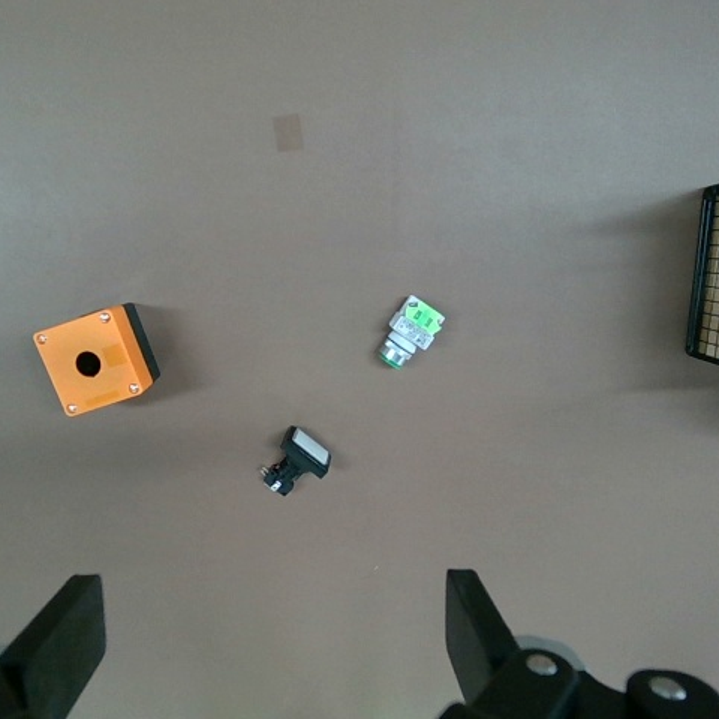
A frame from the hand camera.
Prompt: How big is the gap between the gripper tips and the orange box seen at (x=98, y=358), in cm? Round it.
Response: ~37 cm

